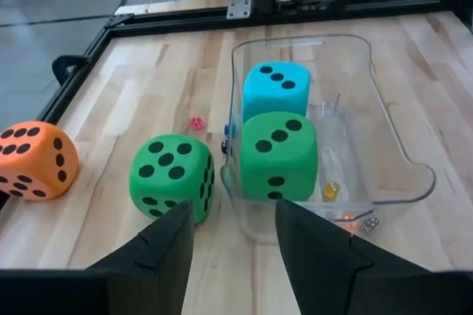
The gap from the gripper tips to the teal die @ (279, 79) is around 11.1 inches.
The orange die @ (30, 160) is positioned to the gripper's left.
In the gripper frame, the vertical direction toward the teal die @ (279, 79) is up.
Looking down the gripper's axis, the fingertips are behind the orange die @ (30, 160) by 8.6 inches.
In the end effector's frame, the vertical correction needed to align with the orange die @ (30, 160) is 2.3 inches down.
